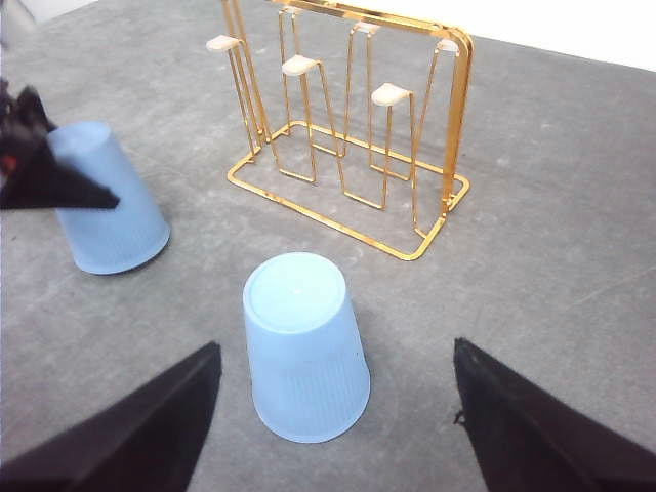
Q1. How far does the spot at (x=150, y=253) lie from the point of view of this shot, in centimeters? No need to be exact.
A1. 41 centimeters

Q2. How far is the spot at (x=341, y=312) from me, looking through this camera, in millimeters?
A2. 250 millimeters

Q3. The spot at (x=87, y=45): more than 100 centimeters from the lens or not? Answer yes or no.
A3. no

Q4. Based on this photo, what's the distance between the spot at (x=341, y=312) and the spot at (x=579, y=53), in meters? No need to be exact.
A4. 0.59 meters

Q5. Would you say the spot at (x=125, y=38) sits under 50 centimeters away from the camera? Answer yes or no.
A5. no

